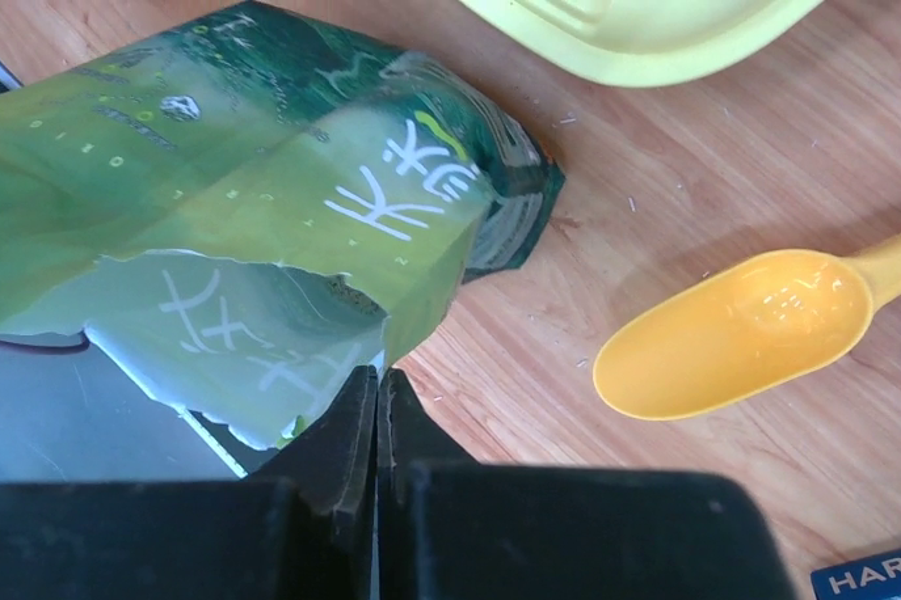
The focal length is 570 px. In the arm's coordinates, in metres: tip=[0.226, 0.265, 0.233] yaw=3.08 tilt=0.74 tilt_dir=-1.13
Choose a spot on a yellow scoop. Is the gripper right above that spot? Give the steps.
Yellow scoop: pixel (754, 328)
Spot straight below the gripper: (511, 263)
Offset right in the picture ≈ 0.124 m
Offset up in the picture ≈ -0.022 m
Picture right, in the arm's axes = (cos(yaw), sin(yaw)) = (cos(3.08), sin(3.08)) = (-0.998, 0.062)
Picture up, in the arm's axes = (-sin(yaw), cos(yaw)) = (-0.062, -0.998)
Move = offset right × picture right + offset up × picture up = 0.124 × (-0.998, 0.062) + (-0.022) × (-0.062, -0.998) = (-0.122, 0.030) m
Target = tip + move = (0.226, 0.265) + (-0.122, 0.030) = (0.104, 0.295) m
Length of the move = √((-0.122)² + 0.030²) = 0.126 m
Lined up (within 0.02 m)? 0.126 ≥ 0.02, so no
